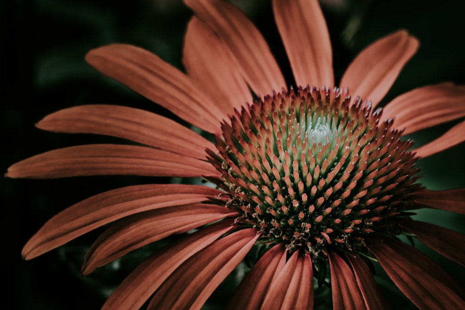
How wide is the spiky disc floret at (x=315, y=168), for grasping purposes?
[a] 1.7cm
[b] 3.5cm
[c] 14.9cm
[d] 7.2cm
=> [b]
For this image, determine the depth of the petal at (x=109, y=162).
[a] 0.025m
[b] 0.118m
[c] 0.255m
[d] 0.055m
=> [b]
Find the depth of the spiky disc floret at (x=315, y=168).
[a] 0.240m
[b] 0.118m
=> [b]
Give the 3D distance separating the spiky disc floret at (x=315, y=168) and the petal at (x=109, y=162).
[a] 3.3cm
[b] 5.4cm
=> [a]
